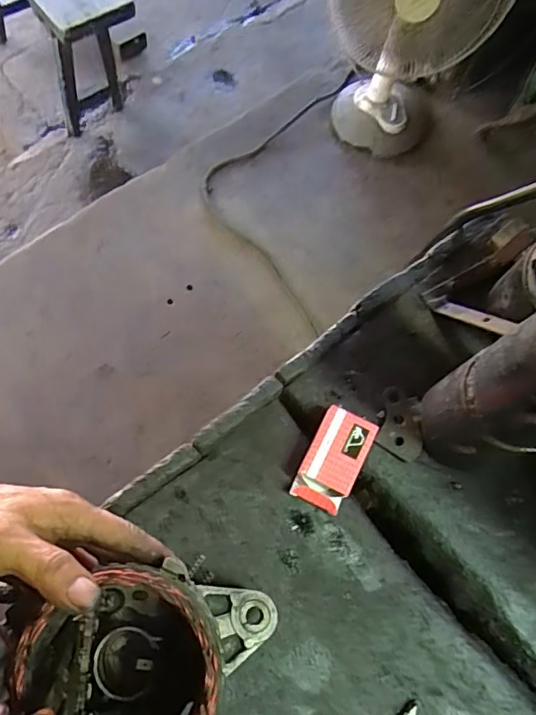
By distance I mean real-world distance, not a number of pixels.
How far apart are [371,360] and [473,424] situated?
4.78 inches

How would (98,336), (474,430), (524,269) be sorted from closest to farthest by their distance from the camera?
(474,430), (524,269), (98,336)

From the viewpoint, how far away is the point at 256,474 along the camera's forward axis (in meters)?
0.422

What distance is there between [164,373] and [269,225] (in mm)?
566

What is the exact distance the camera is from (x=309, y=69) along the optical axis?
187.2cm

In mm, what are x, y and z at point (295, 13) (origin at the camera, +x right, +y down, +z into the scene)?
(90, -1375, 2334)

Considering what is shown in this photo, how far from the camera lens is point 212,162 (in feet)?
5.328

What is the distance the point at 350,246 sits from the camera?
1584 millimetres

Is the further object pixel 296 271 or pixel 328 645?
pixel 296 271

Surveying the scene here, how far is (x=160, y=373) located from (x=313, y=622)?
1007 millimetres

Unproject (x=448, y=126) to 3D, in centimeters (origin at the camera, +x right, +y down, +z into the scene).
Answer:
(55.2, -70.6, 180.6)

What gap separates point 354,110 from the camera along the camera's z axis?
68.01 inches

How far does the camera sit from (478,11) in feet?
4.554

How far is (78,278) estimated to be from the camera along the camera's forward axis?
1.410 metres

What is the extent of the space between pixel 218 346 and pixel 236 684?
1040 mm

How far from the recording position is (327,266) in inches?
61.81

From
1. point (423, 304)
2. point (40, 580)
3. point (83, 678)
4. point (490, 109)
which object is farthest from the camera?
point (490, 109)

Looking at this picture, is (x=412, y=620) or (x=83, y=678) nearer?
(x=83, y=678)

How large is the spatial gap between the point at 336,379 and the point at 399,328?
7.8 centimetres

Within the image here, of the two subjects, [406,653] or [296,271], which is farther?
[296,271]

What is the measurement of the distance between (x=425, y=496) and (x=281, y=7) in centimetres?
245.0

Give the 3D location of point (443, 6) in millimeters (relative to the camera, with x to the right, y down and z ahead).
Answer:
(400, -809, 1384)

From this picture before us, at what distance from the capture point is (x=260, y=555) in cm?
40.1
